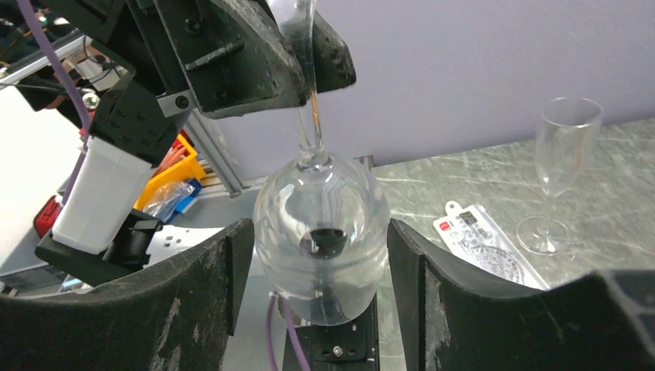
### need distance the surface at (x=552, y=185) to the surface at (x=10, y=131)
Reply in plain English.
Around 278.9 cm.

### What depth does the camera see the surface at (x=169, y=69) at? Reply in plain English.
The camera is 16.1 cm from the surface at (x=169, y=69).

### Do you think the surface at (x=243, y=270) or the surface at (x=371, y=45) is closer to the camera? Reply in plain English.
The surface at (x=243, y=270) is the nearer one.

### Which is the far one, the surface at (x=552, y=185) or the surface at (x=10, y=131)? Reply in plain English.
The surface at (x=10, y=131) is the farther one.

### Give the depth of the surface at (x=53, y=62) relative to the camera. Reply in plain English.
Depth: 29.6 cm.

